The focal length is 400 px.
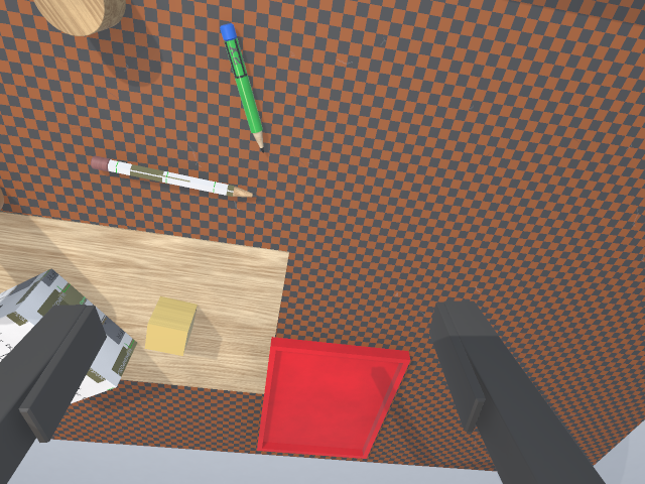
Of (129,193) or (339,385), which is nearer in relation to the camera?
(129,193)

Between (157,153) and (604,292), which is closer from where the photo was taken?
(157,153)

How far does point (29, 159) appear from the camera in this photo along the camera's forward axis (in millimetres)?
323

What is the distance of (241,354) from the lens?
0.463 m

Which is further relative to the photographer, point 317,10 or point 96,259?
point 96,259

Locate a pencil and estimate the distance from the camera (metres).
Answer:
[167,177], 0.323 metres

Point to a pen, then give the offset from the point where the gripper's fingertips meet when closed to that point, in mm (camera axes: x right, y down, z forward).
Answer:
(242,82), offset (-40, -135, 161)

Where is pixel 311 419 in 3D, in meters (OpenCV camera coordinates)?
(-0.014, 0.238, 0.537)

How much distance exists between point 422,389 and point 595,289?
226mm

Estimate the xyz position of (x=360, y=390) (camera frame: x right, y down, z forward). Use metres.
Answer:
(0.047, 0.185, 0.499)

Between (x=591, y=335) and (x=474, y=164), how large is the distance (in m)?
0.271

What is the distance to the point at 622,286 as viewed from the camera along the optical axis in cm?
40.7

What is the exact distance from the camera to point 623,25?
270mm

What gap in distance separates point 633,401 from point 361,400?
1.169ft

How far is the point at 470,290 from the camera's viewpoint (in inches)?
16.10

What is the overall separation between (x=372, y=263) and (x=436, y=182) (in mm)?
100

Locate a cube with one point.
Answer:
[170,326]

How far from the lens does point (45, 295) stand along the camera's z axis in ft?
1.214

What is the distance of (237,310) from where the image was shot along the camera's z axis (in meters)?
0.421

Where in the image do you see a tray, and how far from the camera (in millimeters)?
(328, 396), 506 millimeters

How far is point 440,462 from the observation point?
61.4 centimetres
